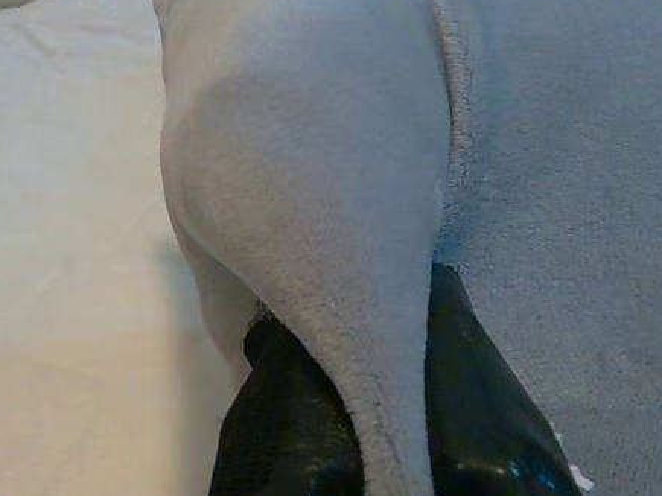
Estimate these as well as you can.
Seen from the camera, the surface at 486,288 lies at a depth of 99mm.
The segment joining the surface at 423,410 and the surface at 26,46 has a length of 847mm.
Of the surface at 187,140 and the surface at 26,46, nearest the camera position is the surface at 187,140.
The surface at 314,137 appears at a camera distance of 71mm.
